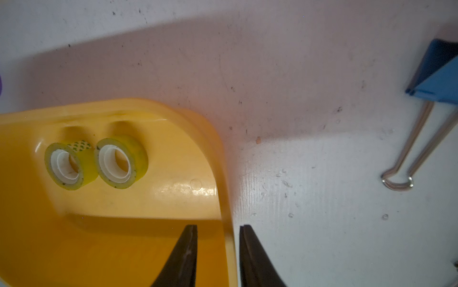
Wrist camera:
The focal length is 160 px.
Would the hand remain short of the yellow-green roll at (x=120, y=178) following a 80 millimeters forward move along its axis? Nope.
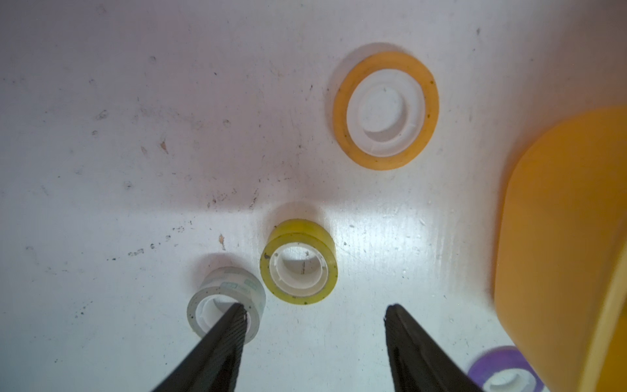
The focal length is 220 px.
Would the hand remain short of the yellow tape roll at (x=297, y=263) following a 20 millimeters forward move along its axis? Yep.
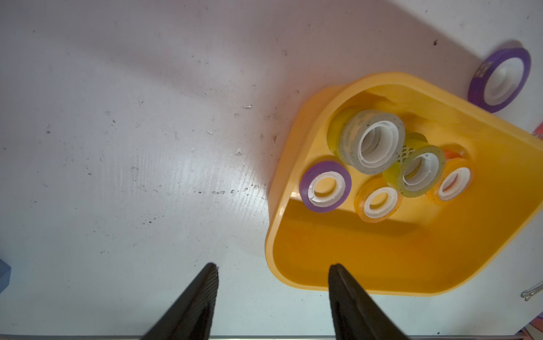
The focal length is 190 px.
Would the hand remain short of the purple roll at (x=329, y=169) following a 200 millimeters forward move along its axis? Nope.
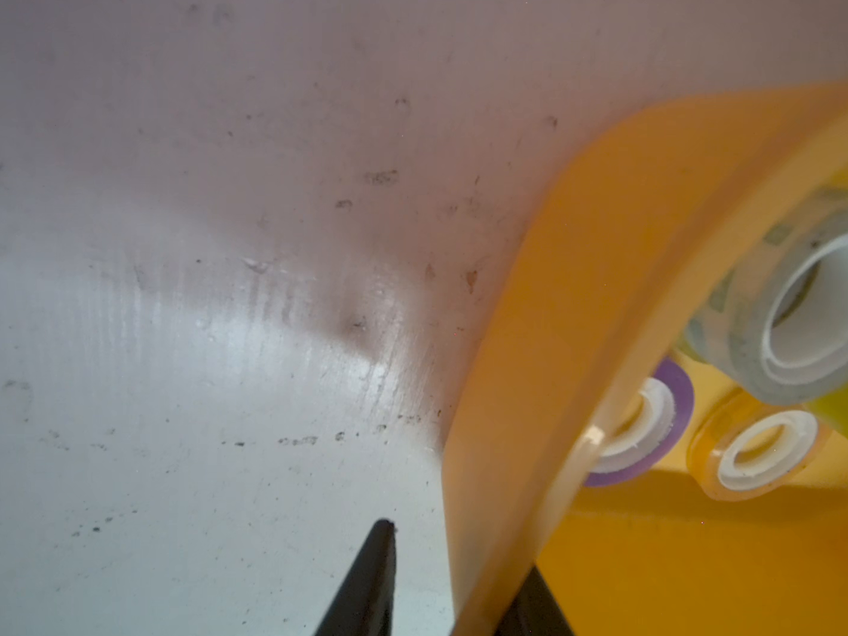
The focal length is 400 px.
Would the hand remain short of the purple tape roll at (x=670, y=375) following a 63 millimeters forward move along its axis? Nope.
